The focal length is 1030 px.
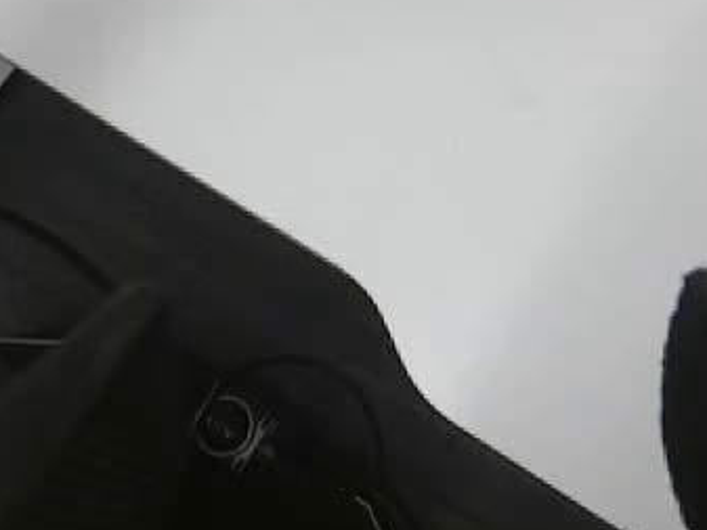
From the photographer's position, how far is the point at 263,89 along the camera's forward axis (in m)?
0.411

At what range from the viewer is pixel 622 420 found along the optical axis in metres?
0.362

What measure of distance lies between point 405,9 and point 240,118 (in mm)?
80

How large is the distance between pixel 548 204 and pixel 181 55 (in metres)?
0.161

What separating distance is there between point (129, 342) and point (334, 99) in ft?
1.017

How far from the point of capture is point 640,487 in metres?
0.357

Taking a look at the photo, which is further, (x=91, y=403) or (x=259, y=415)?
(x=259, y=415)

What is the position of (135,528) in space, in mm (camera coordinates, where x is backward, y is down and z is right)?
(-111, 26, -22)

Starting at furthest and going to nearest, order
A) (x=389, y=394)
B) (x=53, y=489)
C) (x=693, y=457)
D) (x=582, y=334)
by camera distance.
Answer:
(x=389, y=394), (x=582, y=334), (x=693, y=457), (x=53, y=489)

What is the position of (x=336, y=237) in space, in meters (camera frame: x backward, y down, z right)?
(-0.395, -0.010, -0.006)

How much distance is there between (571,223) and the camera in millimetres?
379

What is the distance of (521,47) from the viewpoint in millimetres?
395

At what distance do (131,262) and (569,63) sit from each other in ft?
3.078

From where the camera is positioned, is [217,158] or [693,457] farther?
[217,158]

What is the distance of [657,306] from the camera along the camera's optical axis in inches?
14.45

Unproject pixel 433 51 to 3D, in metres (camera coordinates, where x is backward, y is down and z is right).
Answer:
(-0.402, -0.085, 0.031)

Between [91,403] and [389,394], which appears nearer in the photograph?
[91,403]

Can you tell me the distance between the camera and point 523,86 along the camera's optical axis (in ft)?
1.287

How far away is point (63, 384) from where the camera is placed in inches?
3.81

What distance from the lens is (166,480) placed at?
12.1 cm

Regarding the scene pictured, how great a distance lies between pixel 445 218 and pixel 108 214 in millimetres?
948

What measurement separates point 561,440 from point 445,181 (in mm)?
104

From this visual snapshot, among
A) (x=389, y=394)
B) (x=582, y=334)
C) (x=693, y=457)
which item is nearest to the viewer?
(x=693, y=457)
